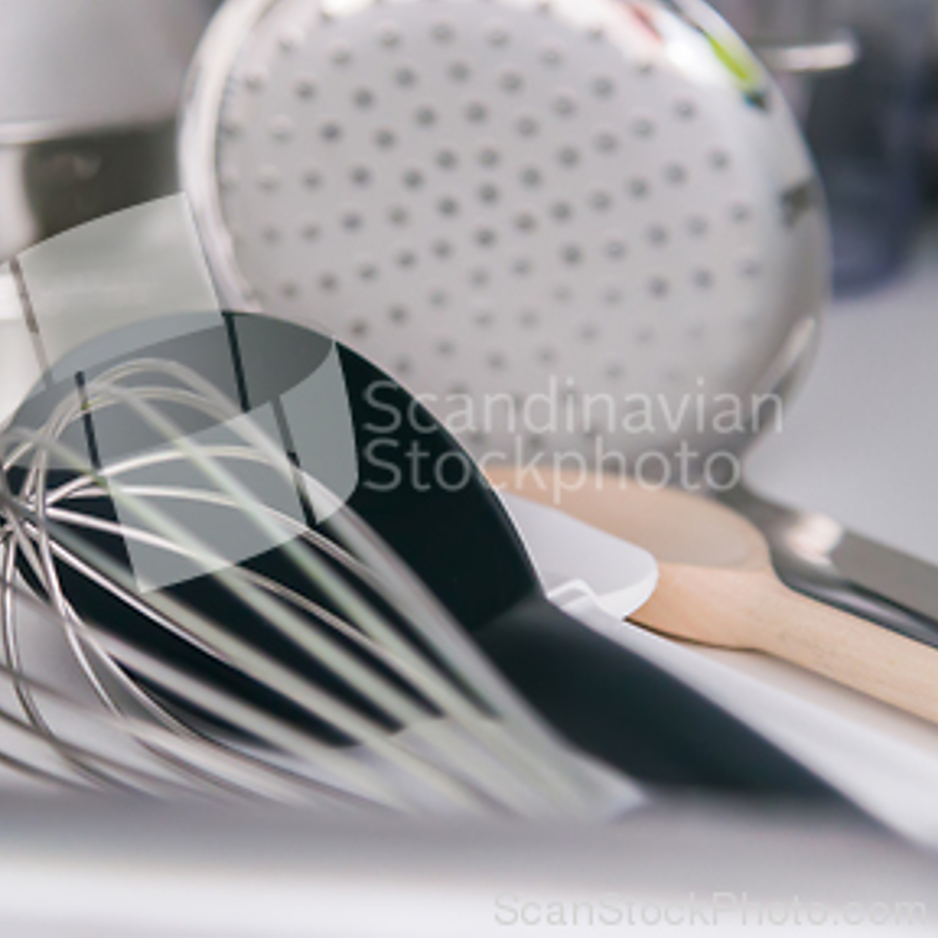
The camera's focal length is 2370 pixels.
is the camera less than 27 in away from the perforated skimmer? yes
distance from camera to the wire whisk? 14.9 in
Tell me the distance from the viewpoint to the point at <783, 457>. 18.8 in
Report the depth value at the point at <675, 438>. 17.6 in
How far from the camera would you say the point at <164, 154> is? 17.9 in
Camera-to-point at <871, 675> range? 14.8 in
